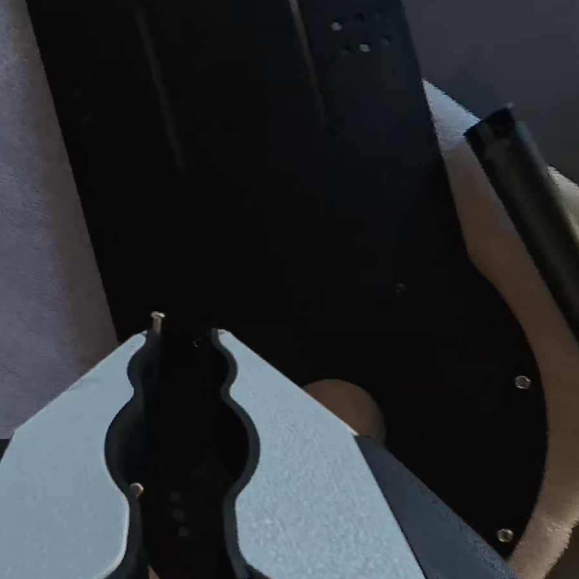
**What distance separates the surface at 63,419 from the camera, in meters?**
0.090

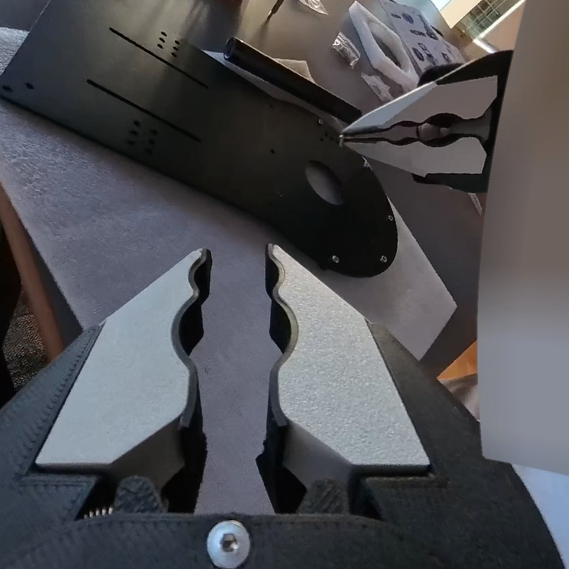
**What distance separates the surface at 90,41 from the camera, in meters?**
0.200

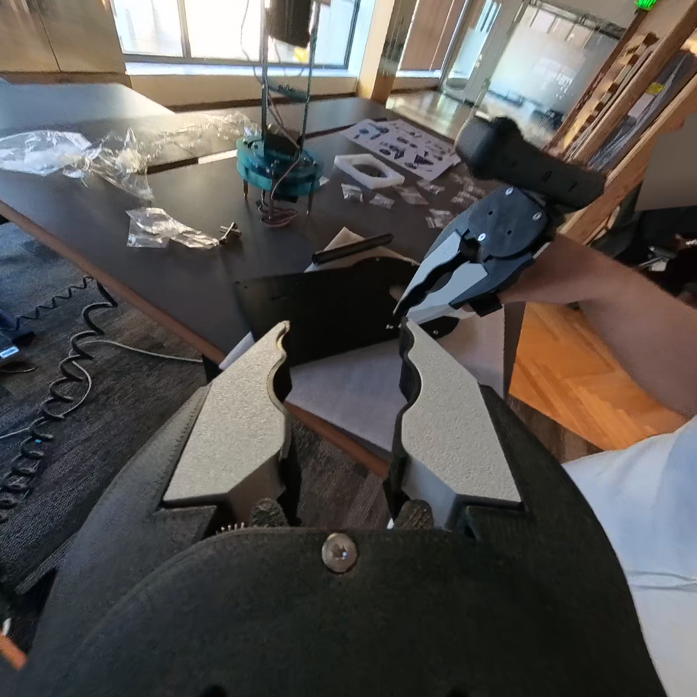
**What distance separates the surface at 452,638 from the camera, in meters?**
0.041

